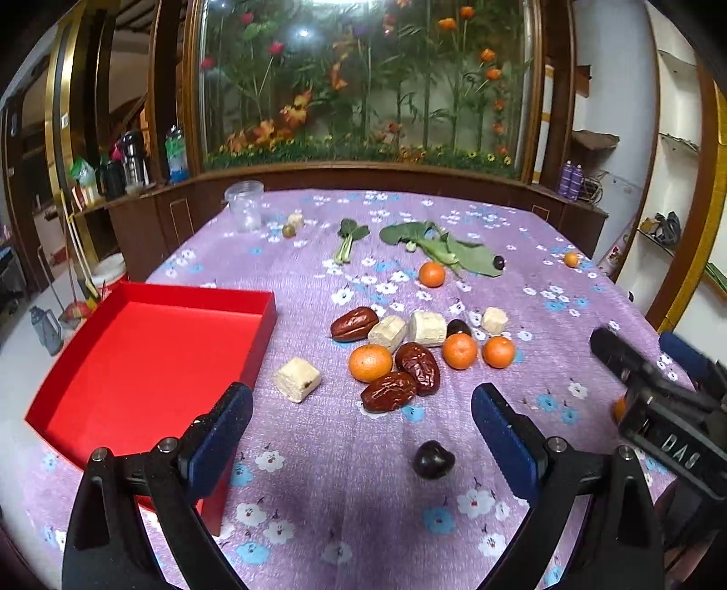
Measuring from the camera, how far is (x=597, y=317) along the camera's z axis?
0.316 m

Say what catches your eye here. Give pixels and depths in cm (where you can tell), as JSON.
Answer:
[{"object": "dark cherry", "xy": [433, 459], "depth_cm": 16.0}, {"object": "empty red tray", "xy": [268, 309], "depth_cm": 26.6}, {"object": "purple flowered cloth", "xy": [318, 499], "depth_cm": 15.2}, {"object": "clear plastic jar", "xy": [246, 204]}]

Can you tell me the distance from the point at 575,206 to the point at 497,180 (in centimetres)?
49.9

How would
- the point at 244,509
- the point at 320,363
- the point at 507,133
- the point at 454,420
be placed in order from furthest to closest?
1. the point at 507,133
2. the point at 320,363
3. the point at 454,420
4. the point at 244,509

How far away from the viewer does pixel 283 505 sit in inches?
5.74

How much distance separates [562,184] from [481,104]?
0.631 m

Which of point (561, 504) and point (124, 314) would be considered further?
point (124, 314)

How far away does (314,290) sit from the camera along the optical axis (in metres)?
0.342

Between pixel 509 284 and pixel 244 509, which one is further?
pixel 509 284

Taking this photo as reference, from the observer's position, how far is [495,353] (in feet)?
0.790

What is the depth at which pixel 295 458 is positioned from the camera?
0.579 ft

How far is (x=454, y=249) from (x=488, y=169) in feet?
3.845

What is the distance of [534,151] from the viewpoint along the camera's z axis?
1133mm

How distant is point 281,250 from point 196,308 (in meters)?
0.178

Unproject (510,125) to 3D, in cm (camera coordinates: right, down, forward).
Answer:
(80.9, -98.7, 112.7)

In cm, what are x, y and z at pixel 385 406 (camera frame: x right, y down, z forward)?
(1.8, 7.7, 20.4)

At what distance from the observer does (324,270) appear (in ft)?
1.250

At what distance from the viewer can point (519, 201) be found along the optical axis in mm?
1295
